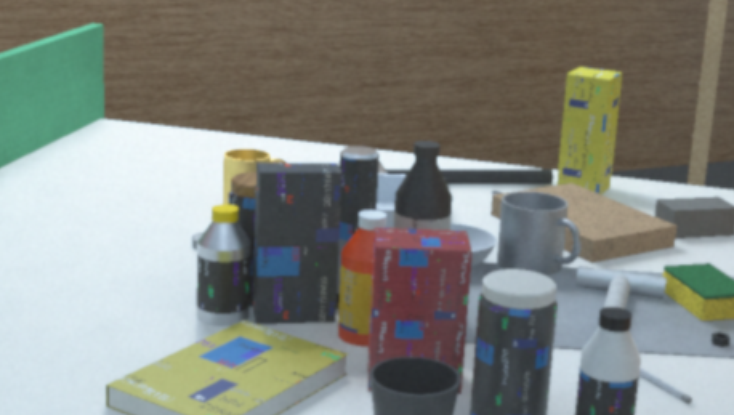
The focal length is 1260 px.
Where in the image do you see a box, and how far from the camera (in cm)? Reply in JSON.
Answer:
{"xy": [604, 225], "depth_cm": 174.5}

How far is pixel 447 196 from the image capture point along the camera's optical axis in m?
1.447

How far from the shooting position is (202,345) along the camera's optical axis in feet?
4.345

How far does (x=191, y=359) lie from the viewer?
1.289m

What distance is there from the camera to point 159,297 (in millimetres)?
1507

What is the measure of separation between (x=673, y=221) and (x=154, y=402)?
35.13 inches

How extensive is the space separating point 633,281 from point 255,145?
33.18 inches

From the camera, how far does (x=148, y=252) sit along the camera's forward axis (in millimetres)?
1652

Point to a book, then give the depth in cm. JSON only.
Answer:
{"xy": [226, 383], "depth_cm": 124.0}

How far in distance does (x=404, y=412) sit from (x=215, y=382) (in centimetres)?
23.5

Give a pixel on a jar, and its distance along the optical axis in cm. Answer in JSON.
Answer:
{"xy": [513, 351], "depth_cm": 117.4}

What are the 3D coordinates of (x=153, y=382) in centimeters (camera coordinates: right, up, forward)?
(-20.8, -17.0, 123.7)

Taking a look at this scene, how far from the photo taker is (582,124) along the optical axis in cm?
196.1

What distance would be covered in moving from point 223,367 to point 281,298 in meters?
0.177

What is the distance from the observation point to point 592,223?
1.749m

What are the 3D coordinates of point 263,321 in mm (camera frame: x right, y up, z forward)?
(-117, -129, 1441)

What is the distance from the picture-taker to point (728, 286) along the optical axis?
1.524 meters
